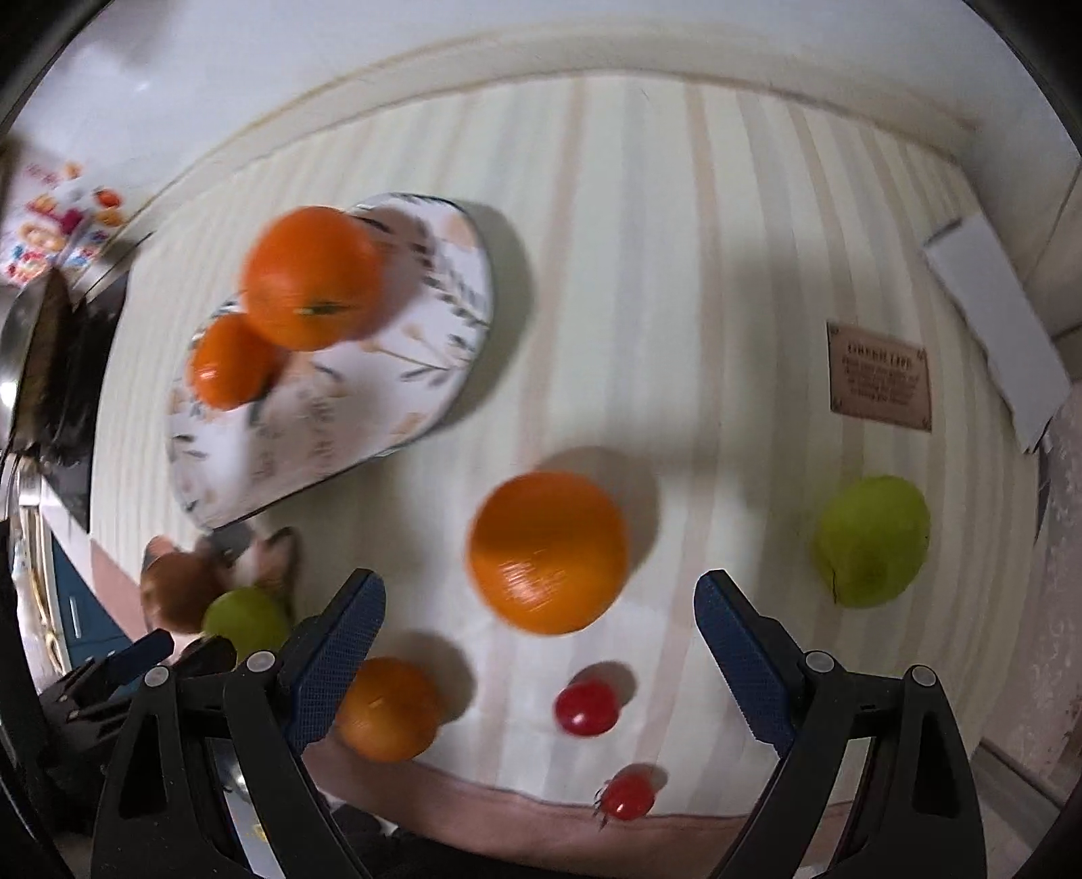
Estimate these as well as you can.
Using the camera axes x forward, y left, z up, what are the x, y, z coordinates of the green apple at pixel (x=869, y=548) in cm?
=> (12.1, -12.8, -3.4)
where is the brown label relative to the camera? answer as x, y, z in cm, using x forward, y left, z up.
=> (16.1, -17.7, 4.5)
